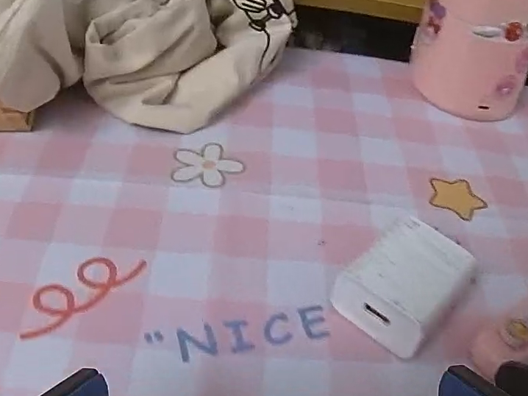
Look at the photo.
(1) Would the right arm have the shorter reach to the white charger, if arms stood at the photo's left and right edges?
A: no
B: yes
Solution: B: yes
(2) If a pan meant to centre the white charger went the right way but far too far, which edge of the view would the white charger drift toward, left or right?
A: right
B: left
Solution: B: left
